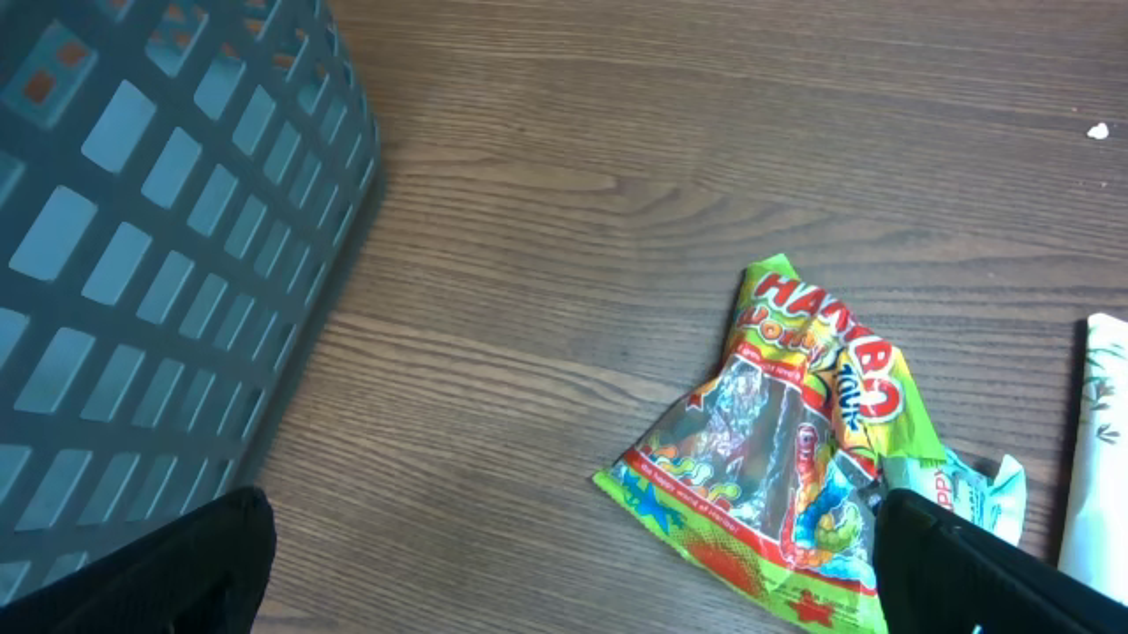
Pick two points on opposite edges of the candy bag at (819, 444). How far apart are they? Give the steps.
Actual size ~ 13.5 cm
Edges: (721, 577), (892, 346)
Size in the image = sqrt((892 - 721)**2 + (577 - 346)**2) = 287 px
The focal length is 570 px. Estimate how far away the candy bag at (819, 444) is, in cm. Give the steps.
Distance = focal length * actual size / size in the image = 570 * 13.5 / 287 = 26.8 cm
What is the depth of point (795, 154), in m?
0.356
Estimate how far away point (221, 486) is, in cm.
27.5
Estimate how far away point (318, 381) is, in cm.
33.9
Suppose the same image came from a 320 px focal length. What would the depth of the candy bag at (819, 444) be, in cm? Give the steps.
Distance = focal length * actual size / size in the image = 320 * 13.5 / 287 = 15.1 cm
